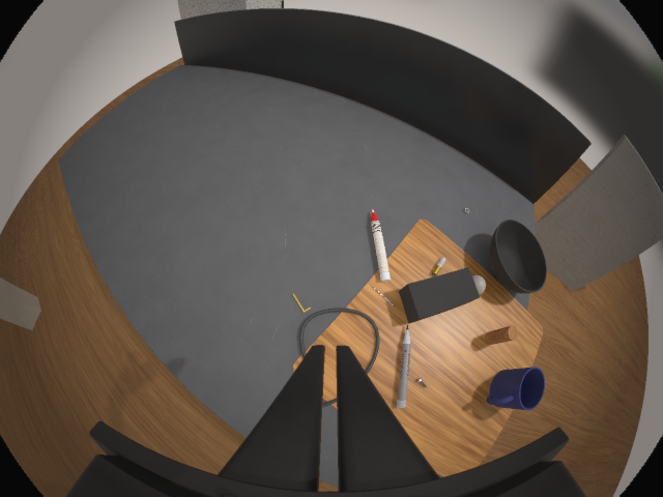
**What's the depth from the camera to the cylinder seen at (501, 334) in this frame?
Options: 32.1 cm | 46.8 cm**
32.1 cm

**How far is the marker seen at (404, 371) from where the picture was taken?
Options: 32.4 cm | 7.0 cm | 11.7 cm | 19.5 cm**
32.4 cm

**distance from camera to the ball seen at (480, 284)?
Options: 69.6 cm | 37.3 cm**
37.3 cm

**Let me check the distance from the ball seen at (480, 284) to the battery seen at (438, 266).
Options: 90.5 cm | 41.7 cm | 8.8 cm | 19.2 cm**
8.8 cm

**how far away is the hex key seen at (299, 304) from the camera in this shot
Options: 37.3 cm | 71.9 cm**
37.3 cm

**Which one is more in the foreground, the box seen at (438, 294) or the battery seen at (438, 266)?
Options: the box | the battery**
the box

